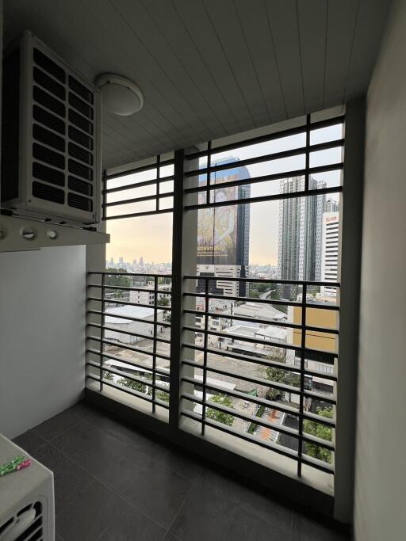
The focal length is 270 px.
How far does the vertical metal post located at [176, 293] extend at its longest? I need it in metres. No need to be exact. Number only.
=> 2.3
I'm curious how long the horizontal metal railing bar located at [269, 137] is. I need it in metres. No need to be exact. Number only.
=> 1.1
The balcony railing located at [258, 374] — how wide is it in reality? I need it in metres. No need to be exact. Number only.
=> 1.3
